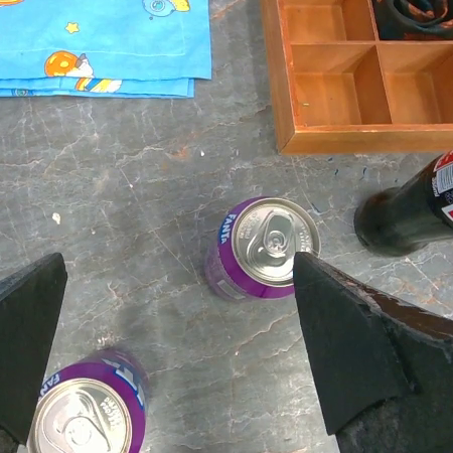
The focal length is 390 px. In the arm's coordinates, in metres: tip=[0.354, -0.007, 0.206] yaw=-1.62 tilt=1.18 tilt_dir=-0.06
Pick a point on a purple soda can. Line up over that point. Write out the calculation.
Purple soda can: at (263, 245)
Spot straight below the gripper: (171, 301)
Gap right in the image ≈ 0.053 m
Gap up in the image ≈ 0.024 m
Image right, in the arm's axes = (cos(yaw), sin(yaw)) = (cos(-1.62), sin(-1.62)) = (-0.049, -0.999)
Image up, in the arm's axes = (-sin(yaw), cos(yaw)) = (0.999, -0.049)
Move = gap right × image right + gap up × image up = 0.053 × (-0.049, -0.999) + 0.024 × (0.999, -0.049) = (0.021, -0.054) m
New position = tip + move = (0.354, -0.007) + (0.021, -0.054) = (0.375, -0.061) m
Length of the move = √(0.021² + (-0.054)²) = 0.058 m
Lined up already (within 0.02 m)? 0.058 ≥ 0.02, so no
